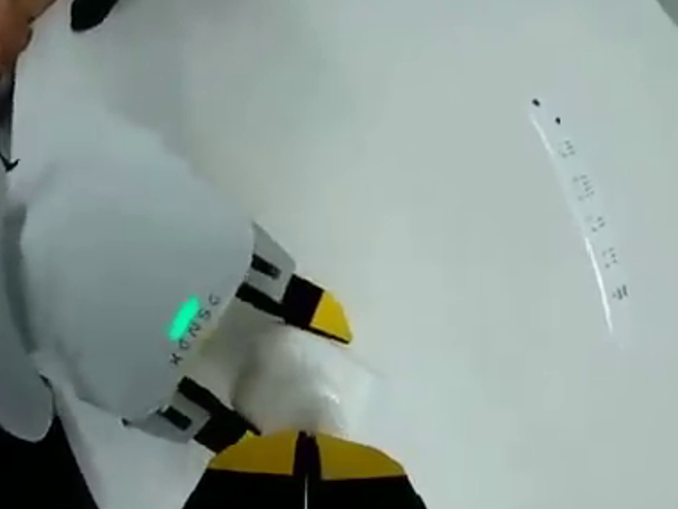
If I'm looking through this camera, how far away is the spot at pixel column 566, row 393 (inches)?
Approximately 12.5 in.
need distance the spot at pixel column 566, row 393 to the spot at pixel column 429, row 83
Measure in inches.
Estimated: 13.7 in.
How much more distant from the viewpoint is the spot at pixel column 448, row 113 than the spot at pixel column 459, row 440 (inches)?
2.0 in, approximately.
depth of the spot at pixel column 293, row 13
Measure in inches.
14.4 in.
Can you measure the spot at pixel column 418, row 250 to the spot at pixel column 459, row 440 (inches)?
I'd say 7.0 in.
